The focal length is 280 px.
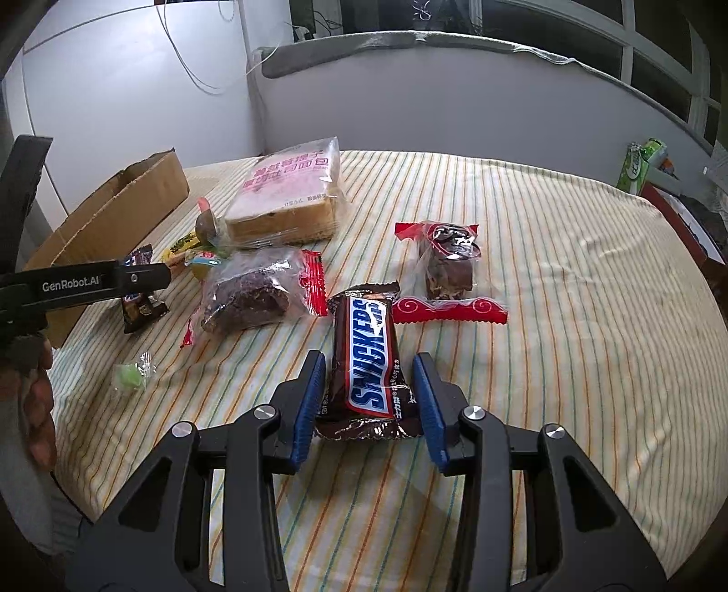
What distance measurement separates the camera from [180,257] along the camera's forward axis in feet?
0.613

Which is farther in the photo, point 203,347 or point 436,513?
point 203,347

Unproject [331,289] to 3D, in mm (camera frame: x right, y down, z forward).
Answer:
(-19, 0, 166)

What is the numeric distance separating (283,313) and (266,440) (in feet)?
0.287

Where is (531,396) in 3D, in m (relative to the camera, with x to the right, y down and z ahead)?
(0.077, 0.050, 0.107)

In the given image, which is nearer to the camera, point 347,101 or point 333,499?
point 333,499

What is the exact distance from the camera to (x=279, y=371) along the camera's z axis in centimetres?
12.9

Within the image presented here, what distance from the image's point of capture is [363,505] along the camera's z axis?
0.085m

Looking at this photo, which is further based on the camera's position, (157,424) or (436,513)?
(157,424)

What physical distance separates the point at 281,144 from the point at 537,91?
2.416 ft

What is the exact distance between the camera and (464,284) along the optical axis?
0.135m

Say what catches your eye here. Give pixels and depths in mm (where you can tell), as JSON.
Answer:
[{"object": "bagged toast loaf", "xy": [291, 196], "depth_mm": 184}, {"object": "green sweet", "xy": [130, 376], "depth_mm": 124}, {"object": "red-edged table", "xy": [683, 214]}]

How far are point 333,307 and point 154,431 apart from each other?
12.3 centimetres

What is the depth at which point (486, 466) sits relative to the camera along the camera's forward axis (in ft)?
0.169

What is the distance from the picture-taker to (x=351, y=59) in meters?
0.529

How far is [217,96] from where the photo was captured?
505mm

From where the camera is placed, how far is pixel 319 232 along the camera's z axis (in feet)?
0.629

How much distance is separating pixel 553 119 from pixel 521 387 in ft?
2.464
